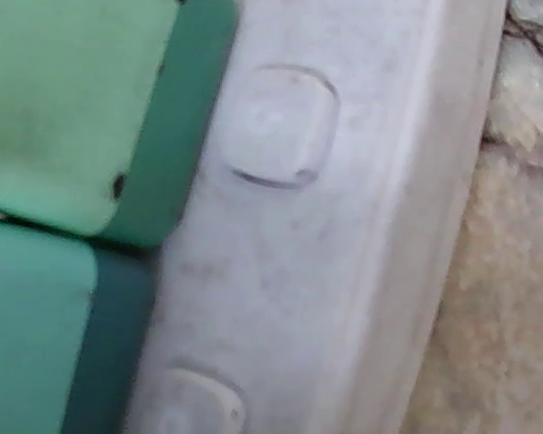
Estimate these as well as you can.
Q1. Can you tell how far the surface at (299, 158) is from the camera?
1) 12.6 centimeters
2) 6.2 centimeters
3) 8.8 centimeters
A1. 3

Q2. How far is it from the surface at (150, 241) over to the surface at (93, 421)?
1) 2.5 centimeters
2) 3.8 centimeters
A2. 1

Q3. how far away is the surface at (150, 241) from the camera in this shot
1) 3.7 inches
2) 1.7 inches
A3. 1

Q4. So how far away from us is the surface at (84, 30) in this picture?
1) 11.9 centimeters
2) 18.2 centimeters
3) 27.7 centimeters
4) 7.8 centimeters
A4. 4

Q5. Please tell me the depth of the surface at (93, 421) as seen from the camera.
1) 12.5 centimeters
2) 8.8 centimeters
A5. 2

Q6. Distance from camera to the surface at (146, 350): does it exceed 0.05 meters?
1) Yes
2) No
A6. 1

